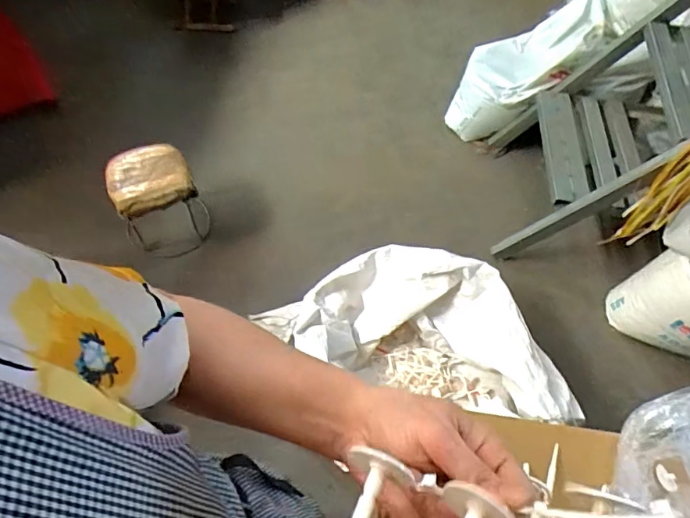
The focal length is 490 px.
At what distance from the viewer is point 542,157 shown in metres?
1.675

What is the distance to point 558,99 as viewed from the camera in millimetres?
1542

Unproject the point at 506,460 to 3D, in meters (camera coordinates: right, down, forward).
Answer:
(0.091, 0.114, 0.277)

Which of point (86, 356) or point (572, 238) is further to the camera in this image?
point (572, 238)

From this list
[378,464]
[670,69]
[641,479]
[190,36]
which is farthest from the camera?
[190,36]

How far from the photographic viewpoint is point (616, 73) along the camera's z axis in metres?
1.474

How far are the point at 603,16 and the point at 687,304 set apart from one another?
0.937 m

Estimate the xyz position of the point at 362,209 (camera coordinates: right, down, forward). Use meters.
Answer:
(0.063, -0.176, 1.749)

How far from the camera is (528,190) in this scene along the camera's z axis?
5.382ft

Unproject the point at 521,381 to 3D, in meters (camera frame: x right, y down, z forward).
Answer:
(0.414, 0.286, 1.152)

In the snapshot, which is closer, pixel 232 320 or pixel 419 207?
pixel 232 320

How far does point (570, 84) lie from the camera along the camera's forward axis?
150.1cm

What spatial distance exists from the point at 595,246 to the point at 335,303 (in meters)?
0.772

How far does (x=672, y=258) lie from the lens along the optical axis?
129.8cm

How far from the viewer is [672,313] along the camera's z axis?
128.0 cm

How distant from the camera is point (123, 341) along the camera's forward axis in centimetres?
28.5

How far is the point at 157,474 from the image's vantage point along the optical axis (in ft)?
0.880

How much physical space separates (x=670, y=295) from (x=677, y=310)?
0.042m

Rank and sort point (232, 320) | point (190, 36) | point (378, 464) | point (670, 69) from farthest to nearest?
point (190, 36) → point (670, 69) → point (232, 320) → point (378, 464)

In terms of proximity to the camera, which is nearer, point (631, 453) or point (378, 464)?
point (378, 464)

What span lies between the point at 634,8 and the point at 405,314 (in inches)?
46.35

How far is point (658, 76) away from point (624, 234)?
51.9 centimetres

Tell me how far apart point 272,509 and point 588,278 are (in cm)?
131.3
